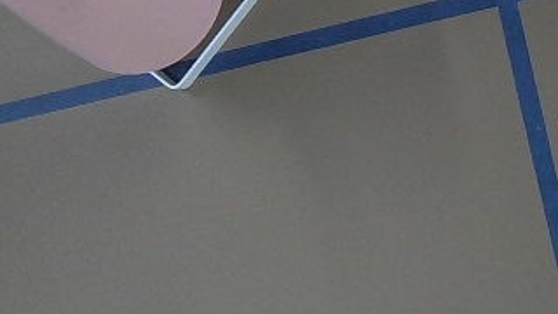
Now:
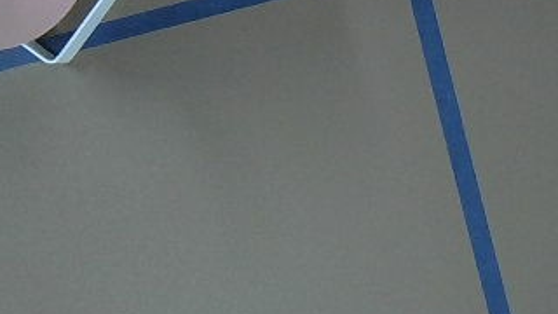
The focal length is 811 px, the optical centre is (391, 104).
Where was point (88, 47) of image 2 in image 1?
[205, 75]
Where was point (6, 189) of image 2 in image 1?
[126, 203]
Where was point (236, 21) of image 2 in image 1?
[342, 54]
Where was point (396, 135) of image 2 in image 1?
[488, 163]
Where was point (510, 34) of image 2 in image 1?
out of view
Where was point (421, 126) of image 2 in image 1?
[511, 156]
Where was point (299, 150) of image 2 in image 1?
[396, 175]
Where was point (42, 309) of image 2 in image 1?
out of view
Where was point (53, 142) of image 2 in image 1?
[170, 160]
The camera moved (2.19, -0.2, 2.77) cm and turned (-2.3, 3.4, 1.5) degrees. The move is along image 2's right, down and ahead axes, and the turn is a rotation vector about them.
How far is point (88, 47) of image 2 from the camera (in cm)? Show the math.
Same point in image 1: (205, 75)
Lens distortion: small
Without the rotation = (205, 75) rotated by (2.3, -3.4, -1.5) degrees = (152, 47)
Parallax in x = 152 - 88 = 64 px
Pixels from centre = 152 - 391 = -239 px
Depth = (focal length × move right - pixels from centre × move ahead) / parallax = (811 × 2.19 - (-239) × 2.77) / 64 = (1776.09 - (-662.03)) / 64 = 2438.12 / 64 = 38.1 cm
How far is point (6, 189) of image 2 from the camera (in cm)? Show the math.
Same point in image 1: (126, 203)
Lens distortion: small
Without the rotation = (126, 203) rotated by (2.3, -3.4, -1.5) degrees = (75, 180)
Parallax in x = 75 - 6 = 69 px
Pixels from centre = 75 - 391 = -316 px
Depth = (focal length × move right - pixels from centre × move ahead) / parallax = (811 × 2.19 - (-316) × 2.77) / 69 = (1776.09 - (-875.32)) / 69 = 2651.41 / 69 = 38.4 cm
